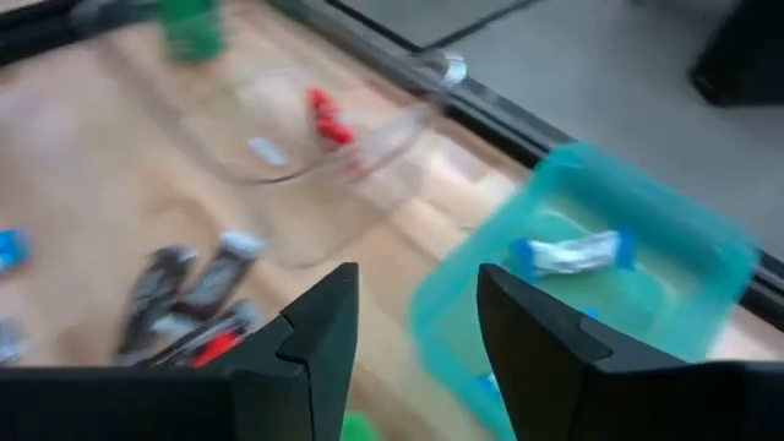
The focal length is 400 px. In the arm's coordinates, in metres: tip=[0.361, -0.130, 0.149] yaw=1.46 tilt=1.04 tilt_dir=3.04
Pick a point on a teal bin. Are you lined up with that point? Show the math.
Teal bin: at (665, 300)
Where the gripper would land if lowered straight down: (411, 419)
Gap right in the image ≈ 0.180 m
Gap up in the image ≈ 0.076 m
Image right, in the arm's axes = (cos(yaw), sin(yaw)) = (cos(1.46), sin(1.46)) = (0.111, 0.994)
Image up, in the arm's axes = (-sin(yaw), cos(yaw)) = (-0.994, 0.111)
Move = gap right × image right + gap up × image up = 0.180 × (0.111, 0.994) + 0.076 × (-0.994, 0.111) = (-0.056, 0.187) m
New position = tip + move = (0.361, -0.130) + (-0.056, 0.187) = (0.305, 0.057) m
Distance to move = √((-0.056)² + 0.187²) = 0.195 m
Lined up (within 0.02 m)? 0.195 ≥ 0.02, so no
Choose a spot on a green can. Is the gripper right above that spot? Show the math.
Green can: at (194, 49)
Where the gripper would land if lowered straight down: (411, 419)
Gap right in the image ≈ -0.220 m
Gap up in the image ≈ 0.343 m
Image right, in the arm's axes = (cos(yaw), sin(yaw)) = (cos(1.46), sin(1.46)) = (0.111, 0.994)
Image up, in the arm's axes = (-sin(yaw), cos(yaw)) = (-0.994, 0.111)
Move = gap right × image right + gap up × image up = -0.220 × (0.111, 0.994) + 0.343 × (-0.994, 0.111) = (-0.365, -0.181) m
New position = tip + move = (0.361, -0.130) + (-0.365, -0.181) = (-0.004, -0.311) m
Distance to move = √((-0.365)² + (-0.181)²) = 0.407 m
Lined up (within 0.02 m)? 0.407 ≥ 0.02, so no
